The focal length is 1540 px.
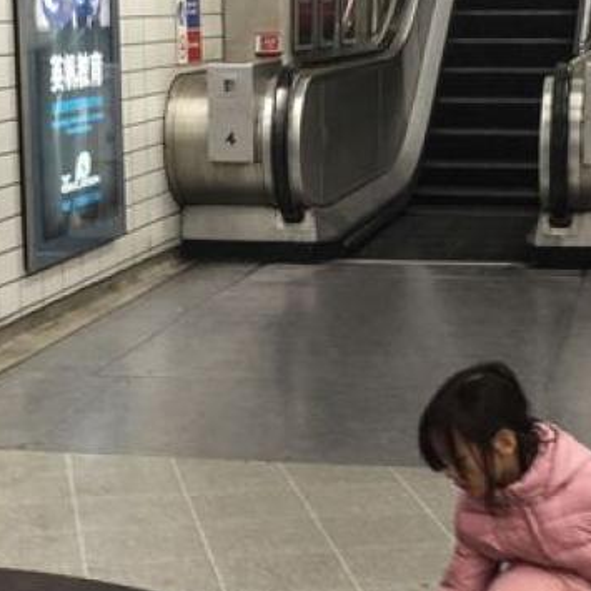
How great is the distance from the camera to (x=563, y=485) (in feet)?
8.77

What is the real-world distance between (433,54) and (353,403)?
6.56 m

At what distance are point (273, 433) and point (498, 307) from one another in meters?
2.44

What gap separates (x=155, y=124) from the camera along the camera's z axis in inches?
323

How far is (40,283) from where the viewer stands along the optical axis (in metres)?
6.67

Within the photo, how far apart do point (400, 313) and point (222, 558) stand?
3.32 metres

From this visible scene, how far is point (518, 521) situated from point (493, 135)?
8372mm

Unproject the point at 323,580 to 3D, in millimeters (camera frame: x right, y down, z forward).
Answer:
(68, 681, 3667)

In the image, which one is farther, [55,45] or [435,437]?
[55,45]

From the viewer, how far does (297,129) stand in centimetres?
828

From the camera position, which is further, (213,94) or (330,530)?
(213,94)

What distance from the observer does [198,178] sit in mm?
8391

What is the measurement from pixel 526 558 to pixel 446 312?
14.1 feet

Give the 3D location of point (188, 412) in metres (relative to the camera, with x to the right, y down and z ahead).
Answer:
(-0.37, 0.40, 5.27)

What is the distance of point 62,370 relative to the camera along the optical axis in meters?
5.94

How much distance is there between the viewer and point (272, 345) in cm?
639

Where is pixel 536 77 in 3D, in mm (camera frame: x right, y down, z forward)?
(1764, -1595, 11374)

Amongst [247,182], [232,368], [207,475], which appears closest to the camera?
[207,475]

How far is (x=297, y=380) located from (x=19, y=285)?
1.41 metres

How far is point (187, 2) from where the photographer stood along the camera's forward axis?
8.52 meters

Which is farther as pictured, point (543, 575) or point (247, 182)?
point (247, 182)

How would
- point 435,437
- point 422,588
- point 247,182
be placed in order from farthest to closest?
point 247,182 → point 422,588 → point 435,437

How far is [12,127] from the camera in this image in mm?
6283
